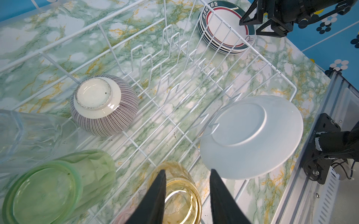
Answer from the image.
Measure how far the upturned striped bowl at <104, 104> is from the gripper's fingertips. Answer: ~17.2 cm
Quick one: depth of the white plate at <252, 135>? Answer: ~18.3 cm
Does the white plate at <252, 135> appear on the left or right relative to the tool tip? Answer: Right
